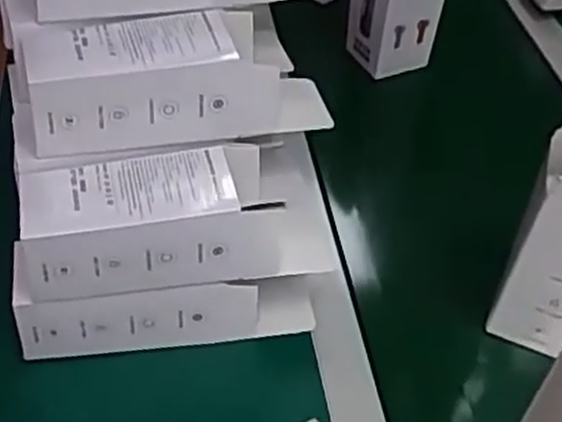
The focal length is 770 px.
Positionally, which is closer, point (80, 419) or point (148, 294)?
point (148, 294)

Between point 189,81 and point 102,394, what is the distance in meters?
0.303

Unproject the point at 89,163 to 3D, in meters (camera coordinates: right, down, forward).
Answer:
(-0.149, -0.036, 0.584)

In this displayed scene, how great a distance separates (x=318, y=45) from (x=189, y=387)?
64.8 cm

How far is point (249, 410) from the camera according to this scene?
0.670 m

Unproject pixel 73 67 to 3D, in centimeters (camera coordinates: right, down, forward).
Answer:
(-15.5, -10.7, 55.6)

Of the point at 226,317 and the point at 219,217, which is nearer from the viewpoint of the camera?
the point at 219,217

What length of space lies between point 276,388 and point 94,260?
0.200 meters

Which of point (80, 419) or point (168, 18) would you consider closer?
point (168, 18)

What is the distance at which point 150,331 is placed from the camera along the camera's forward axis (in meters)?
0.624

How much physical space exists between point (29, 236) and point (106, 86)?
12.3 cm

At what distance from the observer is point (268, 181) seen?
0.705m

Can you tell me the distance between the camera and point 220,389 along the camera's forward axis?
2.185ft

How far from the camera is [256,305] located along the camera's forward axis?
0.632 meters

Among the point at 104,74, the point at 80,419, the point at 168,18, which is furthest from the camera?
the point at 80,419

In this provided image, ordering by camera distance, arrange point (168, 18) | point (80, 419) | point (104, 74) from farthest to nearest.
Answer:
point (80, 419) → point (168, 18) → point (104, 74)

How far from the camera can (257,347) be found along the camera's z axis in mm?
650

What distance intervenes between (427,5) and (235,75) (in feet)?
1.124

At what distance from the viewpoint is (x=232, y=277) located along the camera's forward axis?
60.7 cm

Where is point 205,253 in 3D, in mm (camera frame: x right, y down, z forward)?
(-58, 32, 583)

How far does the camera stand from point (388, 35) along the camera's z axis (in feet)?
2.824

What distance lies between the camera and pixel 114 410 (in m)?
0.694

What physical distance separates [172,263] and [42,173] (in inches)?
4.88
